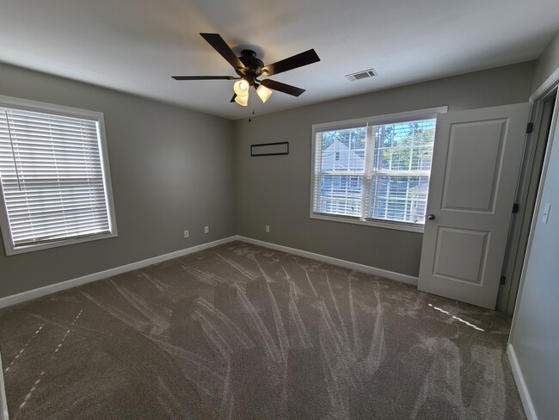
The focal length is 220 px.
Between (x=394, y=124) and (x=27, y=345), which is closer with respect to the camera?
(x=27, y=345)

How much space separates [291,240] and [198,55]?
293cm

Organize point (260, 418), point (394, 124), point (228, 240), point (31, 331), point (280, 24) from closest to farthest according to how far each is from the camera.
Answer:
point (260, 418) → point (280, 24) → point (31, 331) → point (394, 124) → point (228, 240)

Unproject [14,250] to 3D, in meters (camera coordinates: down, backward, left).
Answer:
(0.43, -2.38, 2.81)

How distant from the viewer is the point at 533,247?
163 cm

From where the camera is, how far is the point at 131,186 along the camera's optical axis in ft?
10.5

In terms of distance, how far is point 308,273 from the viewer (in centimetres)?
324

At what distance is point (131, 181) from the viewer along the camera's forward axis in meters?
3.19

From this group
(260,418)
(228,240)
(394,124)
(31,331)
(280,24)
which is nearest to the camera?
(260,418)

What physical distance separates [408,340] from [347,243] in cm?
159

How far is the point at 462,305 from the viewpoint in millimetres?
2441

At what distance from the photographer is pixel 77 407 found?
4.45 ft

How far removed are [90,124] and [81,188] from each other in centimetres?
81

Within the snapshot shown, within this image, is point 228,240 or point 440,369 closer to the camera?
point 440,369

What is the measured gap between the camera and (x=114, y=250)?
312 cm

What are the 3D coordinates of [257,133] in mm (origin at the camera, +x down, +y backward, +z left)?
(-1419, -4188, 409)

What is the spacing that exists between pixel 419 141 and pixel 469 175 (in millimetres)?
659

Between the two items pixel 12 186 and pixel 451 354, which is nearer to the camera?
pixel 451 354

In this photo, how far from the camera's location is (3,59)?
83.7 inches

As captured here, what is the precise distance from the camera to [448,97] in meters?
2.48

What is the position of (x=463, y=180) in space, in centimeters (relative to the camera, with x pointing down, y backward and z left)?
(-31, -238, -195)

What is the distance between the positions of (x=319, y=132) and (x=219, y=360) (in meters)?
3.12

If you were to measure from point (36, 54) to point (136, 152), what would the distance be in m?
1.32
